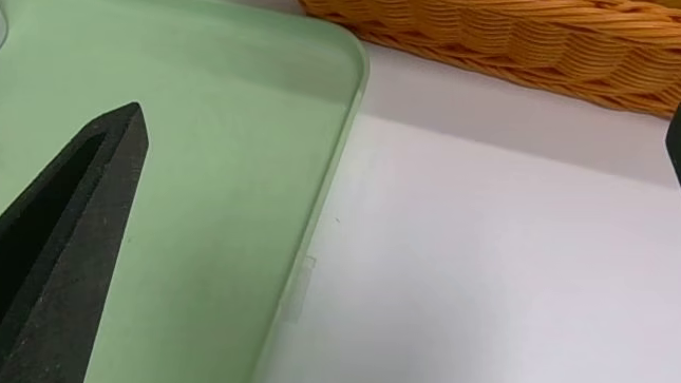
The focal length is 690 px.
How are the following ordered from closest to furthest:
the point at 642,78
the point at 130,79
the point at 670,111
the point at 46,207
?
the point at 46,207, the point at 642,78, the point at 670,111, the point at 130,79

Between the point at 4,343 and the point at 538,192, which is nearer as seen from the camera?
the point at 4,343

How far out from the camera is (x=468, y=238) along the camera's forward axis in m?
0.316

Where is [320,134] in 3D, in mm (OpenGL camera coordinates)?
(-10, 29, -344)

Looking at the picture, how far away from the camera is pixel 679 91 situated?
307 millimetres

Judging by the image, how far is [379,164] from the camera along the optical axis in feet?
1.111

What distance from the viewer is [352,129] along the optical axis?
1.151 ft

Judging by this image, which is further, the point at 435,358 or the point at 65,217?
the point at 435,358

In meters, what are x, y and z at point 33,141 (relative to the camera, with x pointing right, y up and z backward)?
(-0.155, 0.025, -0.345)

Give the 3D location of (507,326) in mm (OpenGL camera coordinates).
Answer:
(71, -57, -293)

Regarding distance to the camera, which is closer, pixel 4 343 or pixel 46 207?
pixel 4 343

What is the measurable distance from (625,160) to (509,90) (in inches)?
2.71

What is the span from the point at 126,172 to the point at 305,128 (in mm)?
231

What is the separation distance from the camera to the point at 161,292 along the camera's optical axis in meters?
0.301

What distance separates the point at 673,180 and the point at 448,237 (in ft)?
0.383

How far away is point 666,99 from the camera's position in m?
0.321

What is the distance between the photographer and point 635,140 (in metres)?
0.345

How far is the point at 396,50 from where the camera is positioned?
0.377 m

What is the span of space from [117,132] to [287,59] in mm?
261

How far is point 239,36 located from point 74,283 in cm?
30.3

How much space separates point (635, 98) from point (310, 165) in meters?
0.162

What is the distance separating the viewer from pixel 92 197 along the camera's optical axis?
0.101m

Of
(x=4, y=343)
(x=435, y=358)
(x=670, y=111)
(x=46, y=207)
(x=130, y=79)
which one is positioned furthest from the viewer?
(x=130, y=79)
